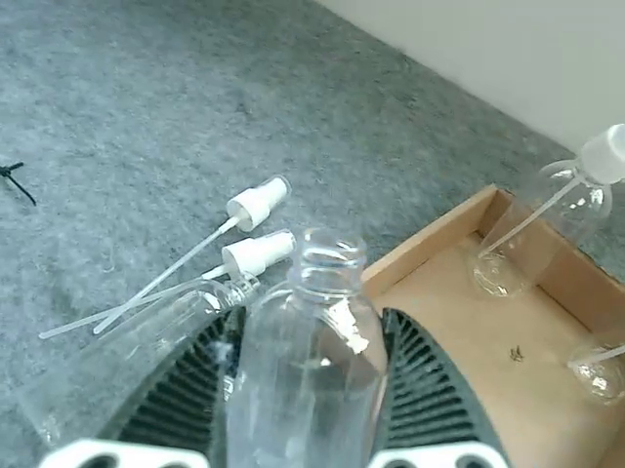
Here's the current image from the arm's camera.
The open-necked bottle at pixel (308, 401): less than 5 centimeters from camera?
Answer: no
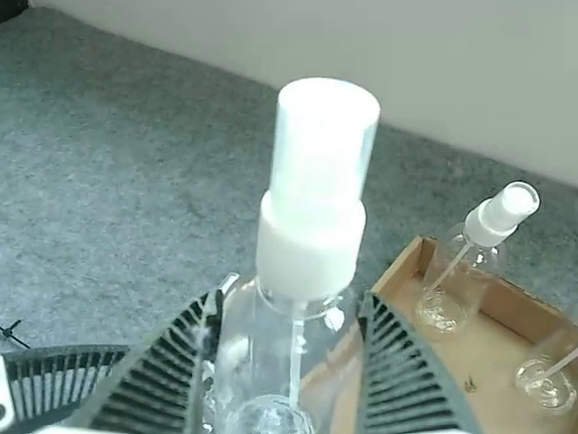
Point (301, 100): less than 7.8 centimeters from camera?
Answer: no
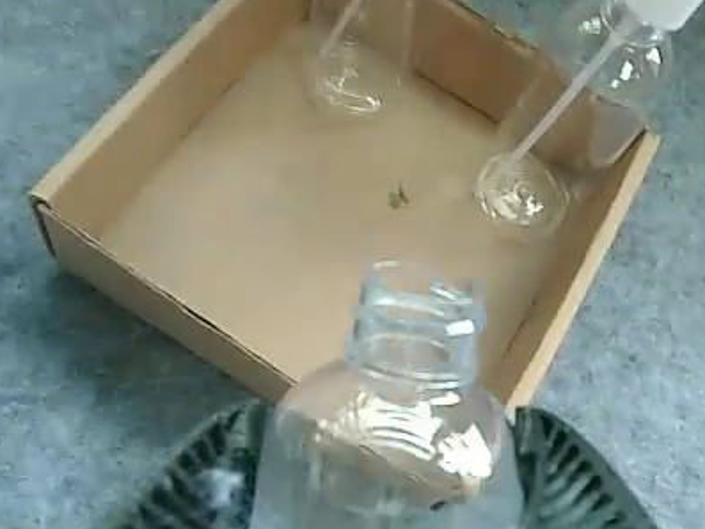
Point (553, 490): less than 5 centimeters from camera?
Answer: no
